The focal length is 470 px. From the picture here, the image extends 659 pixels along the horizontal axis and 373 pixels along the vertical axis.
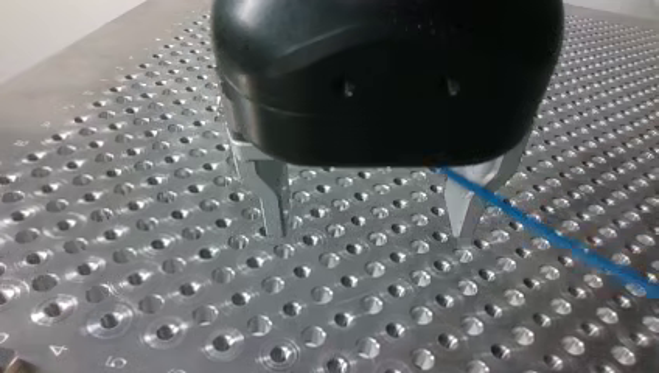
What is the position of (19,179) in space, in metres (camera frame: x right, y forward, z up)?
(-0.144, 0.216, 0.010)

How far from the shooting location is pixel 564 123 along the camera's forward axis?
1.144 ft

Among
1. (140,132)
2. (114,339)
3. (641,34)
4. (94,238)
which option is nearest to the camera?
(114,339)

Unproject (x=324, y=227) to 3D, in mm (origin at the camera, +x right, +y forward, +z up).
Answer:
(-5, 219, -12)

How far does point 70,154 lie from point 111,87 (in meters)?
0.077

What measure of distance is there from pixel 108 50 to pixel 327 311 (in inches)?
10.61

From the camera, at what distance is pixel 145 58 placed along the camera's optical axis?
1.103 feet

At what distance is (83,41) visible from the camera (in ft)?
1.129

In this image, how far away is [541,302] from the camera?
0.661 feet

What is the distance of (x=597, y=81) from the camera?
433 millimetres

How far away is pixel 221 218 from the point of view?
0.215 metres

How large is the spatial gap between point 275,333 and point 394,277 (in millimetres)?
58

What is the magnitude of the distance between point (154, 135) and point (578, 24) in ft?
1.821

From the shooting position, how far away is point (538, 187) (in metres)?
0.275

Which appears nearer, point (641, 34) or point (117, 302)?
point (117, 302)

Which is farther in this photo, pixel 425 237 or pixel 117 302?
pixel 425 237

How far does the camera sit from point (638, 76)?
18.10 inches

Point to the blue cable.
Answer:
(543, 229)
